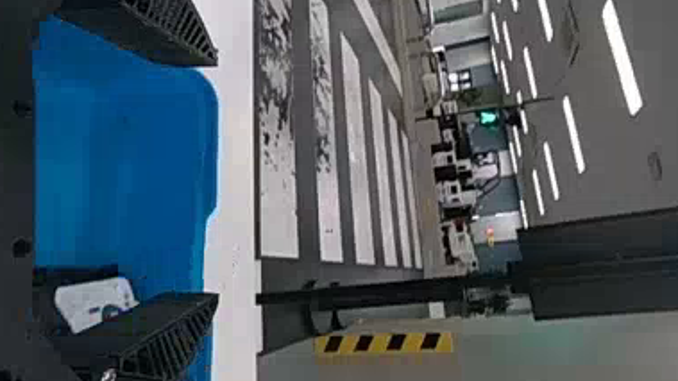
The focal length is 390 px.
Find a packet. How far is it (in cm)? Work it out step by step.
Position in the image: (92, 303)
Edge pixels: (62, 312), (130, 285)
Span in the image = sqrt((130 - 62)**2 + (312 - 285)**2) = 73 px
Physical span ~ 4.9 cm
Depth = focal length * physical span / span in the image = 390 * 4.9 / 73 = 26.2 cm
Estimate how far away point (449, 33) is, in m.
7.734
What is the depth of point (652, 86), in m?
3.396
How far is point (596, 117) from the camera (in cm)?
450.0
